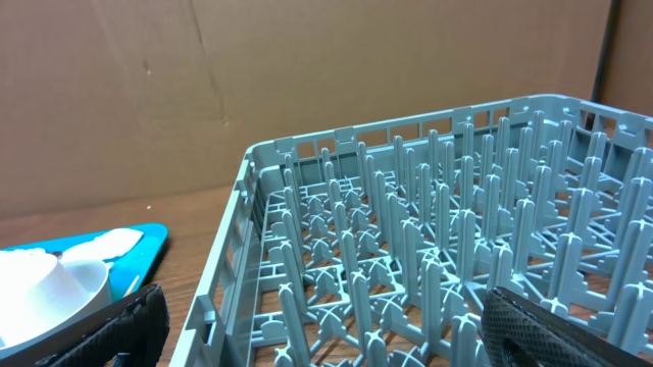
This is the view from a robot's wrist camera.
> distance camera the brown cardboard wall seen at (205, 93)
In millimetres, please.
568
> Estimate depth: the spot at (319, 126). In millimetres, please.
609
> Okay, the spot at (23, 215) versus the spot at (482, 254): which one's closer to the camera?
spot at (482, 254)
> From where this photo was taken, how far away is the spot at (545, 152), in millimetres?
494
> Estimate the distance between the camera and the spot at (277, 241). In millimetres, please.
410
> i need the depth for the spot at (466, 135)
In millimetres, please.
492
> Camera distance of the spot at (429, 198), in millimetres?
395
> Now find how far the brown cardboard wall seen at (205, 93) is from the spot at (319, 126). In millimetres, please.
207
